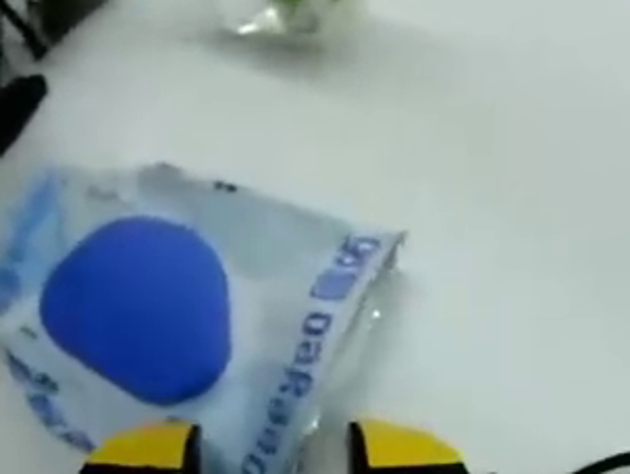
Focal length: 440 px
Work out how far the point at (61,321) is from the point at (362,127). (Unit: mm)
164 mm
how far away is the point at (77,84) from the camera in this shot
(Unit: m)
0.331 m
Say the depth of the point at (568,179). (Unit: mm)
153 mm
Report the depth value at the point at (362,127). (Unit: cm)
19.8 cm
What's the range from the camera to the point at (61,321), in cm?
17.1 cm
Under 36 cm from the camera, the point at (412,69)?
Yes
